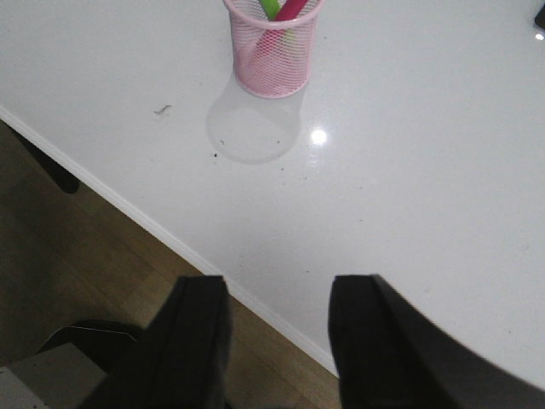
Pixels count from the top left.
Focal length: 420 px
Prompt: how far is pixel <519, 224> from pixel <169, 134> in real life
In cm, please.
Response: 33.1 cm

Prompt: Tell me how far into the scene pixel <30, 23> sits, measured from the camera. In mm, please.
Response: 465 mm

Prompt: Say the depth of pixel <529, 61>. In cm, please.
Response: 44.9 cm

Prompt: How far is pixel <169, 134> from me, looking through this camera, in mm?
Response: 409 mm

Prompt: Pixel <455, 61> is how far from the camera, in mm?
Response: 448 mm

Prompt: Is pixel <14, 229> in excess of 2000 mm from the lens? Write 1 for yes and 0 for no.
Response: 0

